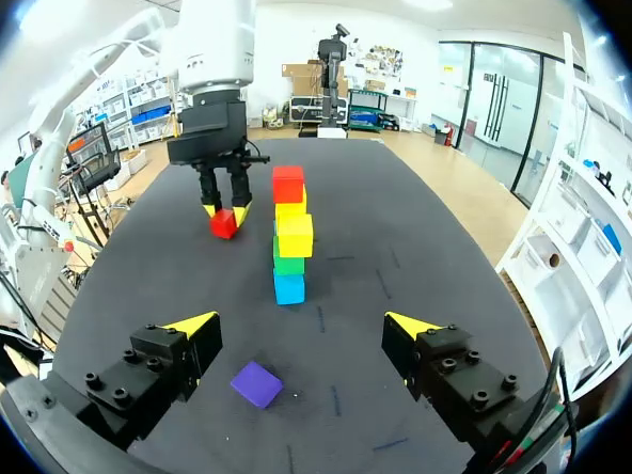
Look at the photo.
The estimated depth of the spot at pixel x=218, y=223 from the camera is 302 mm.
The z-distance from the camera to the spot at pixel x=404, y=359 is 77 mm.
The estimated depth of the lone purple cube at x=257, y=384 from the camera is 147 mm.
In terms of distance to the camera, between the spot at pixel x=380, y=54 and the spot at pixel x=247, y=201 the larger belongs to the spot at pixel x=380, y=54.
